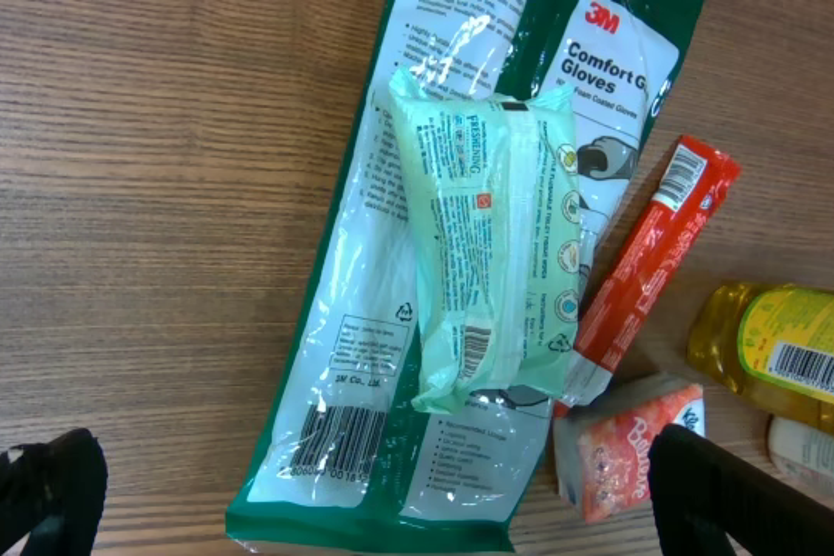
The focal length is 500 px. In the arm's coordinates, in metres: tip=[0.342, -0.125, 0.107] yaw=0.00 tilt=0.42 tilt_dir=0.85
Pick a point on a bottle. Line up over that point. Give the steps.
Bottle: pixel (783, 339)
Spot straight below the gripper: (311, 327)
Gap right in the picture ~ 0.215 m
Gap up in the picture ~ -0.012 m
Picture right, in the arm's axes = (cos(yaw), sin(yaw)) = (cos(0.00), sin(0.00)) = (1.000, 0.000)
Picture up, in the arm's axes = (-sin(yaw), cos(yaw)) = (0.000, 1.000)
Move = gap right * picture right + gap up * picture up = 0.215 * (1.000, 0.000) + (-0.012) * (0.000, 1.000) = (0.215, -0.012) m
Goal = tip + move = (0.342, -0.125) + (0.215, -0.012) = (0.557, -0.137) m
Distance to move = sqrt(0.215**2 + (-0.012)**2) = 0.215 m
Already lined up (within 0.02 m)? 0.215 >= 0.02, so no
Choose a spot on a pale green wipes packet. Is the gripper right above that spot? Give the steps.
Pale green wipes packet: pixel (488, 153)
Spot straight below the gripper: (311, 327)
Gap right in the picture ~ 0.061 m
Gap up in the picture ~ 0.066 m
Picture right, in the arm's axes = (cos(yaw), sin(yaw)) = (cos(0.00), sin(0.00)) = (1.000, 0.000)
Picture up, in the arm's axes = (-sin(yaw), cos(yaw)) = (0.000, 1.000)
Move = gap right * picture right + gap up * picture up = 0.061 * (1.000, 0.000) + 0.066 * (0.000, 1.000) = (0.061, 0.066) m
Goal = tip + move = (0.342, -0.125) + (0.061, 0.066) = (0.403, -0.059) m
Distance to move = sqrt(0.061**2 + 0.066**2) = 0.090 m
Lined up (within 0.02 m)? 0.090 >= 0.02, so no
